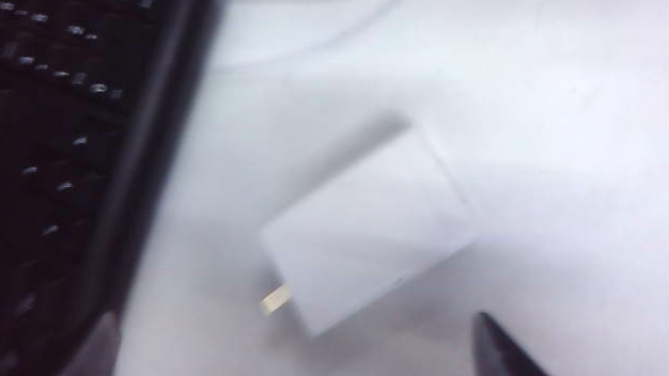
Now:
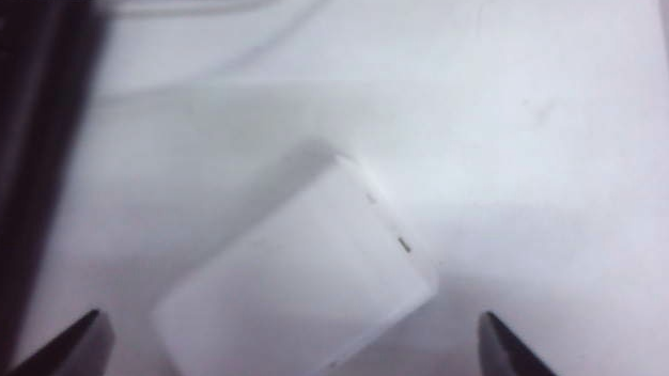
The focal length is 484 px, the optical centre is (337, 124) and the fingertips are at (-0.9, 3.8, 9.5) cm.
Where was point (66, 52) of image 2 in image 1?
[196, 29]
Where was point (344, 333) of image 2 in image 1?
[410, 258]
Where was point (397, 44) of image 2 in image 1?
[463, 35]
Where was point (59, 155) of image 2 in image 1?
[181, 113]
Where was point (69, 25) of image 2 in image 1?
[200, 6]
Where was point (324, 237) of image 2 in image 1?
[399, 184]
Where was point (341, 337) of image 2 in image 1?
[407, 260]
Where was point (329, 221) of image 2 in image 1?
[404, 172]
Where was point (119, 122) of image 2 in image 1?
[227, 89]
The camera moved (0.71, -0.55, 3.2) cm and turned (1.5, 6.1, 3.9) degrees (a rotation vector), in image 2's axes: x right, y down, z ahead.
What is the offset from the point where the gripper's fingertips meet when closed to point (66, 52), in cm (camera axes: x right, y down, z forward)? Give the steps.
Same point in image 1: (196, 29)
Lens distortion: small
Without the rotation = (196, 29) rotated by (-1.5, -6.1, -3.9) degrees = (133, 51)
Disparity in x = 133 - 66 = 67 px
Pixels from centre = 133 - 337 = -204 px
Depth = (focal length * move right - pixels from centre * move ahead) / disparity = (484 * 0.71 - (-204) * 3.2) / 67 = (343.64 - (-652.8)) / 67 = 996.44 / 67 = 14.9 cm
Right of the camera = (x - centre x) * depth / focal length = (66 - 337) * 14.9 / 484 = -8.3 cm
Down from the camera = (y - centre y) * depth / focal length = (52 - 124) * 14.9 / 484 = -2.2 cm
Offset = (right, down, depth) - fingertips = (-8.3, -2.2, 14.9) - (-0.9, 3.8, 9.5) = (-7.4, -6.0, 5.4) cm
Would closing now pinch that exact spot? no
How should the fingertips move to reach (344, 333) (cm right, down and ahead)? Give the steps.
Same point in image 1: (410, 258)
Lens distortion: small
Without the rotation = (410, 258) rotated by (-1.5, -6.1, -3.9) degrees = (368, 267)
Disparity in y = 267 - 333 = -66 px
Pixels from centre = 267 - 124 = 143 px
Depth = (focal length * move down - pixels from centre * move ahead) / disparity = (484 * (-0.55) - 143 * 3.2) / (-66) = (-266.2 - 457.6) / (-66) = -723.8 / (-66) = 11.0 cm
Right of the camera = (x - centre x) * depth / focal length = (344 - 337) * 11.0 / 484 = 0.2 cm
Down from the camera = (y - centre y) * depth / focal length = (333 - 124) * 11.0 / 484 = 4.8 cm
Offset = (right, down, depth) - fingertips = (0.2, 4.8, 11.0) - (-0.9, 3.8, 9.5) = (1.1, 1.0, 1.5) cm
Would closing now pinch that exact spot? maybe
